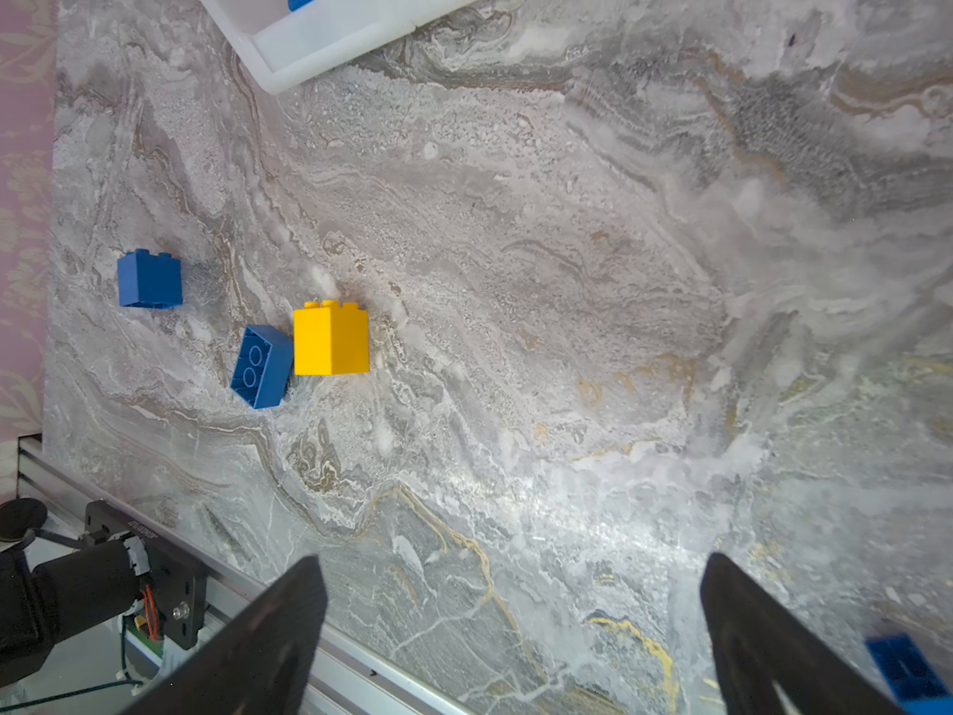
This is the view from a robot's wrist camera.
**If the loose yellow brick at pixel (331,338) got shoved toward the upright blue brick at pixel (149,278), would it move to the right from the camera's view? Format: JSON**
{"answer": "no"}

**With zero at the image's left edge, would a horizontal ruler reading at the loose yellow brick at pixel (331,338) exceed one at the upright blue brick at pixel (149,278)? Format: JSON**
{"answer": "yes"}

**Measured horizontally, which side edge of the photo is a shorter distance from the upturned blue brick at pixel (261,366): left or right? Format: JSON**
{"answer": "left"}

